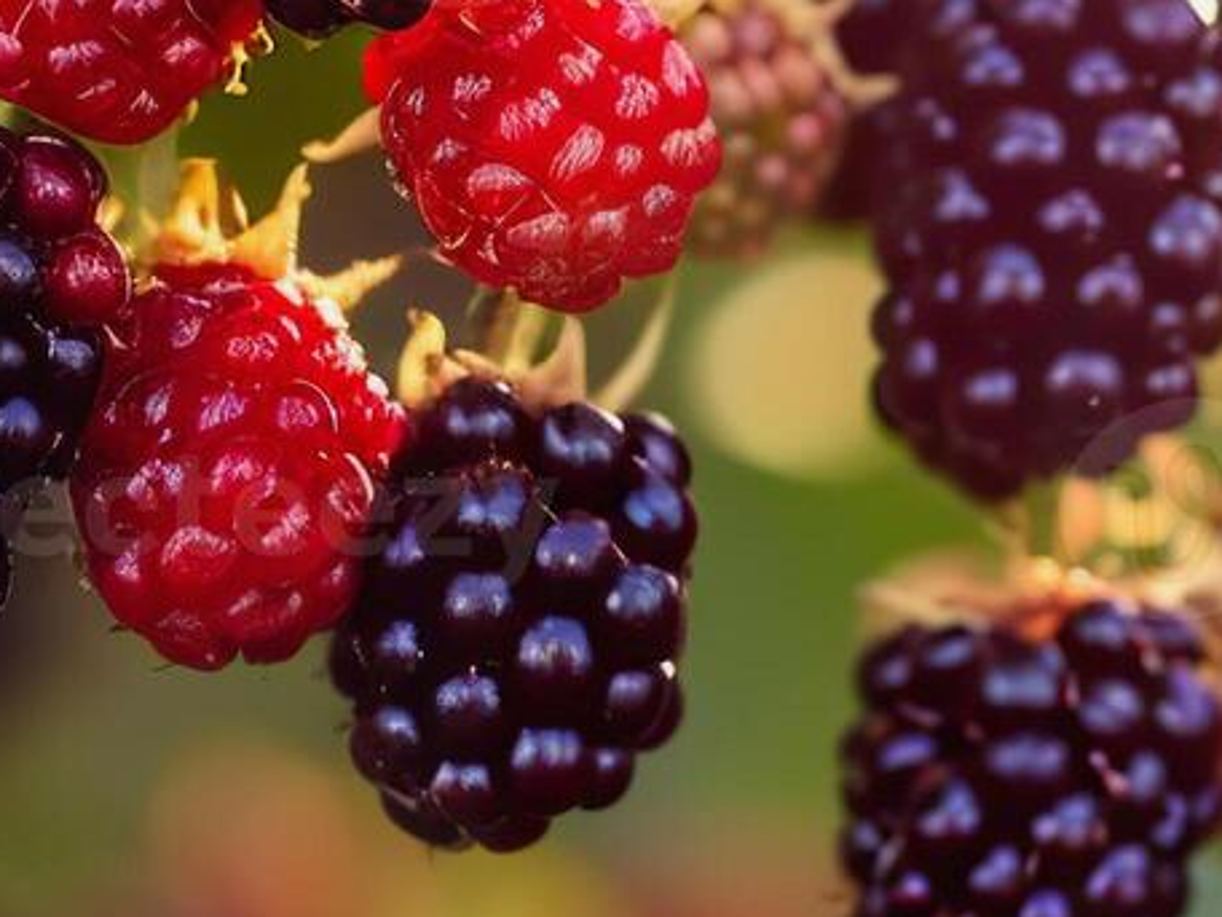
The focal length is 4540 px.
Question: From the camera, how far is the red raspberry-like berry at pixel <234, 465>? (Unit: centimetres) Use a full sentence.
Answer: From where the picture was taken, the red raspberry-like berry at pixel <234, 465> is about 19.7 centimetres away.

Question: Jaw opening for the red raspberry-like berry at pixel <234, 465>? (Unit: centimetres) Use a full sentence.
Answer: The span of the red raspberry-like berry at pixel <234, 465> from edge to edge is 1.3 centimetres.

